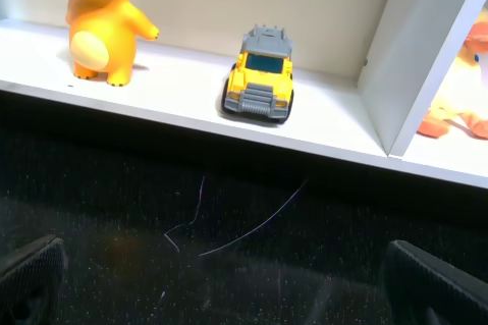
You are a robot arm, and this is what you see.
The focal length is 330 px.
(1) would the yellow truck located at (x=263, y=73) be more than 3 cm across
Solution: Yes.
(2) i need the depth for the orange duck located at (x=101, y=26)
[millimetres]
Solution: About 305 mm.
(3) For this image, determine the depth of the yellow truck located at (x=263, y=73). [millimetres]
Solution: About 287 mm.
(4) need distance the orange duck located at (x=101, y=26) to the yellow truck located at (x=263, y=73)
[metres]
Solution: About 0.156 m.
